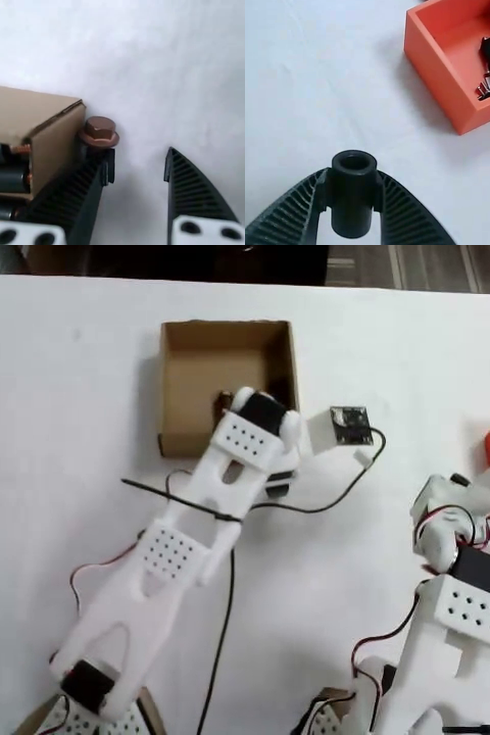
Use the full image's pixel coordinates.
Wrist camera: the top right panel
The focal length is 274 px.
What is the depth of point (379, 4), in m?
0.293
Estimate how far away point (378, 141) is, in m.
0.239
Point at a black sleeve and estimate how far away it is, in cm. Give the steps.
Position in the image: (352, 211)
Edge pixels: (354, 150), (354, 238)
Apparent size = 238 - 150 = 88 px
Real size: about 4.4 cm
Distance from the camera = focal length * real size / apparent size = 274 * 4.4 / 88 = 13.7 cm
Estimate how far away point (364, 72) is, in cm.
26.6
